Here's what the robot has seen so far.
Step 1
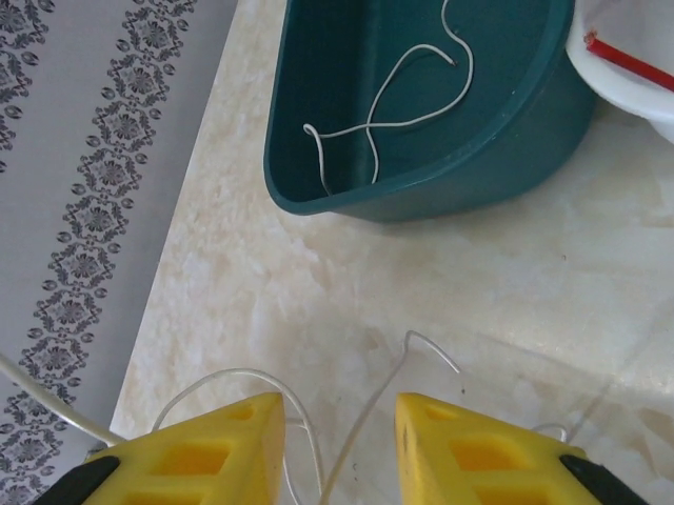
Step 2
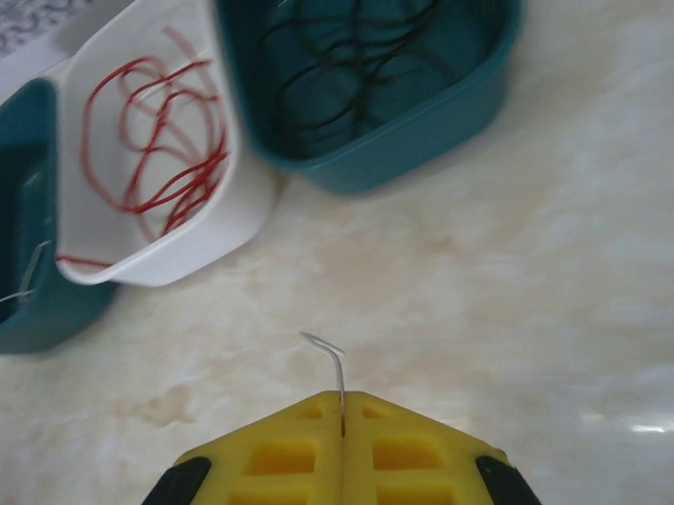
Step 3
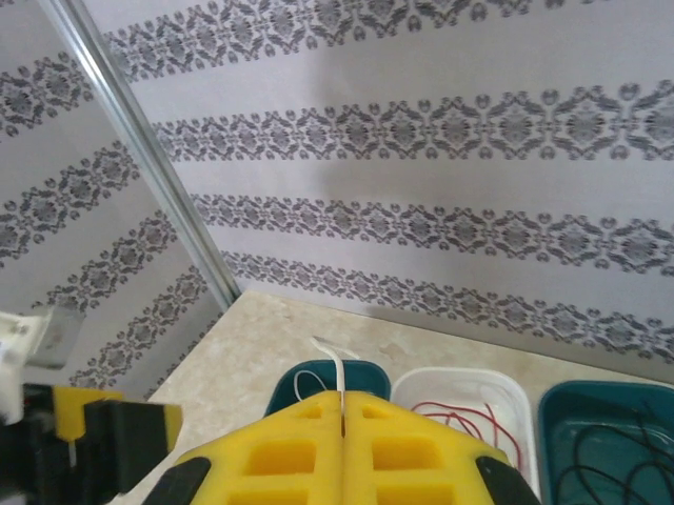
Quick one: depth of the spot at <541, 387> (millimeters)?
Estimated at 544 mm.
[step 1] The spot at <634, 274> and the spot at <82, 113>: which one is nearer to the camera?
The spot at <634, 274> is closer to the camera.
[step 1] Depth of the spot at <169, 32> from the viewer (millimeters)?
Roughly 519 mm.
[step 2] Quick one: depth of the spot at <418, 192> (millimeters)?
Around 261 mm.
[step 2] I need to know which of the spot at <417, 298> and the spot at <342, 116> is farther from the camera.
I'd go with the spot at <342, 116>.
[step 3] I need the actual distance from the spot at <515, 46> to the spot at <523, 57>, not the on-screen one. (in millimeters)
Straight line: 12 mm.
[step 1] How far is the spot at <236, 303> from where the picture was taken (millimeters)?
I'd estimate 353 mm.
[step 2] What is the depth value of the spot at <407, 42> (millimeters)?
The depth is 290 mm.
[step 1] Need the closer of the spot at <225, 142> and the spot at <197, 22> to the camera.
The spot at <225, 142> is nearer the lens.
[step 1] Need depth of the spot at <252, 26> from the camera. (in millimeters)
Roughly 460 mm from the viewpoint.
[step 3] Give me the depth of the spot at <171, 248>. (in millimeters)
Approximately 779 mm.
